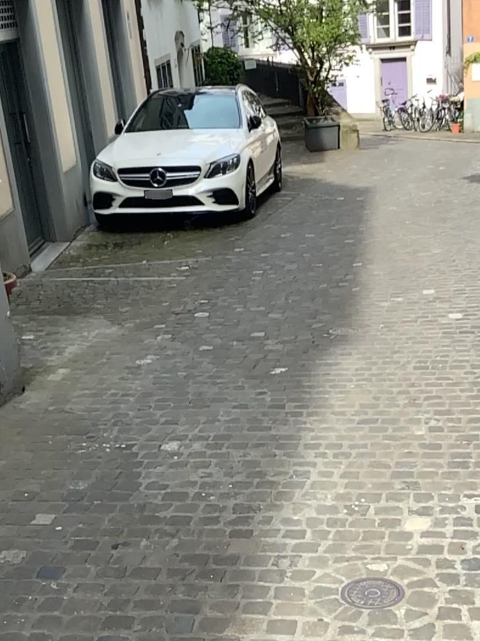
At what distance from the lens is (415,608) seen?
2818mm

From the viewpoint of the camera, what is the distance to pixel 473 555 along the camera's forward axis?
10.1 ft

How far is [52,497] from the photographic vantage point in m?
3.77

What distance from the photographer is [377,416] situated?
4.35 m

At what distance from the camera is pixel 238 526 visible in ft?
11.2

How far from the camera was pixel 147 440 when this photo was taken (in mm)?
4294

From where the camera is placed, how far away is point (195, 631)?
278 cm

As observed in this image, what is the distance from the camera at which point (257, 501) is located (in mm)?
3603
